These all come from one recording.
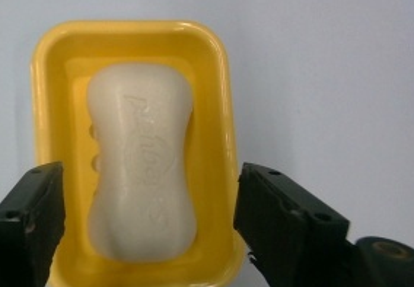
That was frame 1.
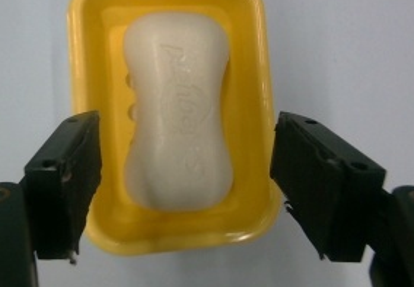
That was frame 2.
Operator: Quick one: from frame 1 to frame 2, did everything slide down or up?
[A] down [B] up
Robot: B
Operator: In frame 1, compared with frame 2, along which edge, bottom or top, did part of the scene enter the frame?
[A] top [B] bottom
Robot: A
